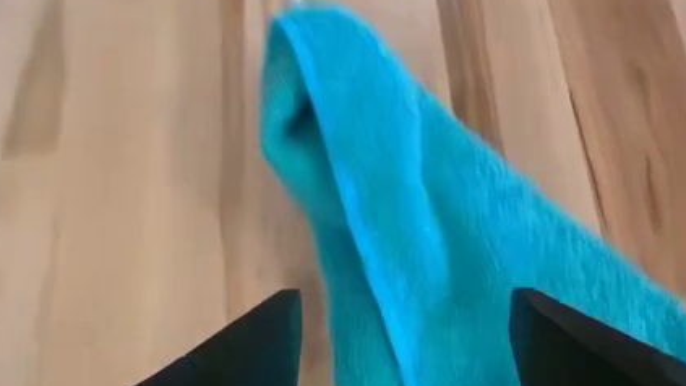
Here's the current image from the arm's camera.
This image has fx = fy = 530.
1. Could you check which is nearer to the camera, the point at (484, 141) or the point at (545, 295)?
point at (545, 295)
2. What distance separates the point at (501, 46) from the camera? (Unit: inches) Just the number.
8.4
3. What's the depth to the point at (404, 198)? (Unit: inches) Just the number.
7.2
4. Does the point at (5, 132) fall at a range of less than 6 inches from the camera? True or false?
false
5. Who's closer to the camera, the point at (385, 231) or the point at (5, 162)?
point at (385, 231)
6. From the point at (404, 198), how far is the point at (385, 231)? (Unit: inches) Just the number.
0.5
